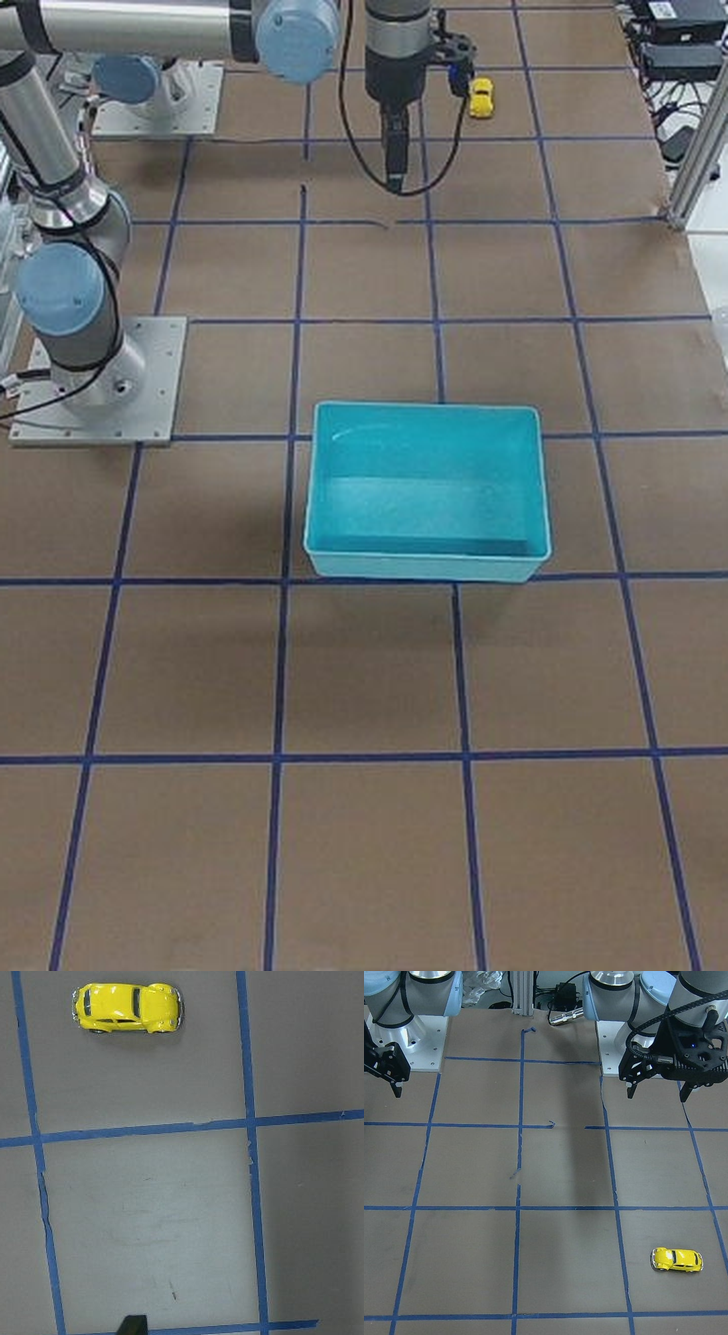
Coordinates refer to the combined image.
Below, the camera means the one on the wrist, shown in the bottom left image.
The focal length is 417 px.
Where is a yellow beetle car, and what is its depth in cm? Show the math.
Location: (127, 1007)
Edge pixels: (72, 1008), (181, 1008)
Span in the image = 181 - 72 = 109 px
Physical span ≈ 11.2 cm
Distance from the camera = focal length * physical span / span in the image = 417 * 11.2 / 109 = 42.8 cm
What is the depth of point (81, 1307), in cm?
49.5
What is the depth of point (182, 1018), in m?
0.452
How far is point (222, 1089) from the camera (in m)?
0.461
